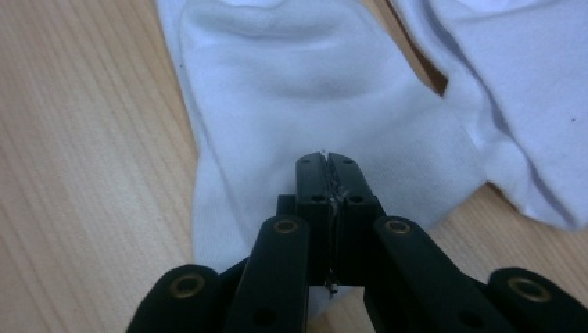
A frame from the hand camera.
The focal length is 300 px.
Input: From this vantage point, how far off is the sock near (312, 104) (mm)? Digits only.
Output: 107
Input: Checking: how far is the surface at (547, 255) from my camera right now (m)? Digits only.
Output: 0.120
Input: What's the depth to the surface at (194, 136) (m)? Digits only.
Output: 0.105
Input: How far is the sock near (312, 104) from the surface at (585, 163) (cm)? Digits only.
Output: 11.4
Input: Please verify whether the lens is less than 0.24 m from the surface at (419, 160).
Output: Yes
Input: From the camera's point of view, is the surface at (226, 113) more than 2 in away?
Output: Yes
